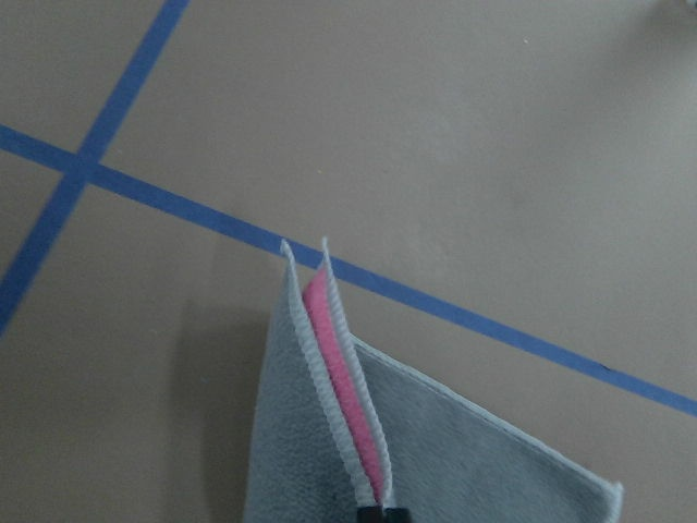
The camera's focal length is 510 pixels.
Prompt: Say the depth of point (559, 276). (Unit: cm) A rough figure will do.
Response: I'd estimate 31cm.

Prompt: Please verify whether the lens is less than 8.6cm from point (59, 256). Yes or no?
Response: no

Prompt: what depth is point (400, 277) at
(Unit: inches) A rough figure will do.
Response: Looks like 10in.

